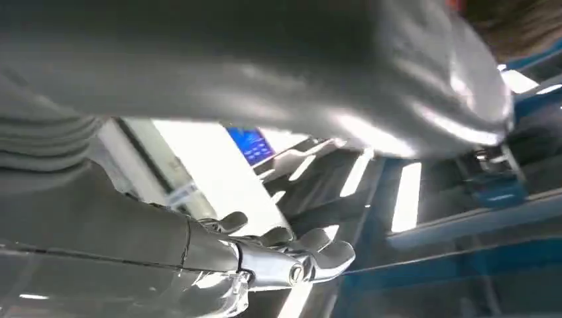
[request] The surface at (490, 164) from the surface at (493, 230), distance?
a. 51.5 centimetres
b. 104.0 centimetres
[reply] a
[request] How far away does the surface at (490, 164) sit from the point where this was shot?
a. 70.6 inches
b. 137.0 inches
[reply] a
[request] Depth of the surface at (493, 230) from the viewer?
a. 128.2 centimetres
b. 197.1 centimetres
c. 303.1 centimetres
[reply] b
